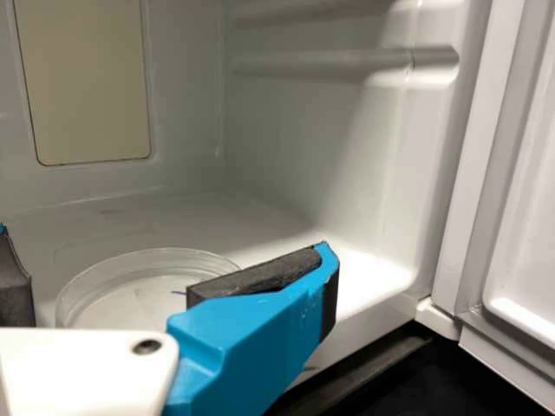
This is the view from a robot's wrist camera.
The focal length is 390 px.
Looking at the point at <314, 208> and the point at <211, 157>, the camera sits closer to the point at <314, 208>.
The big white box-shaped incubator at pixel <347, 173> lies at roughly 29.5 cm from the camera.
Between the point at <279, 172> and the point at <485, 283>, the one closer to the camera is the point at <485, 283>.
